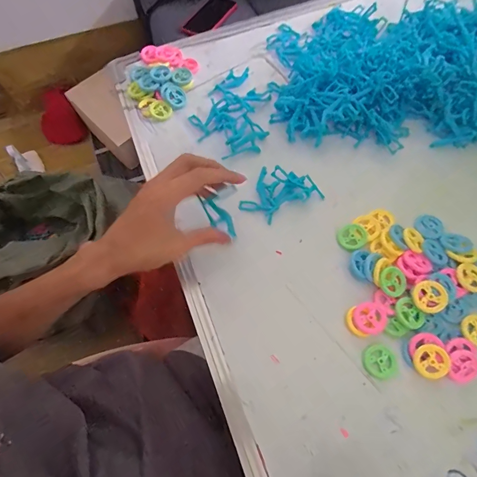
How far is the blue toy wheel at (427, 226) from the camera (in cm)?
35.8
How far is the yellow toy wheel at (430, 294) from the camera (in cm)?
31.1
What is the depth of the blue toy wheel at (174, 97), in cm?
45.0
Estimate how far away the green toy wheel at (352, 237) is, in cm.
35.7
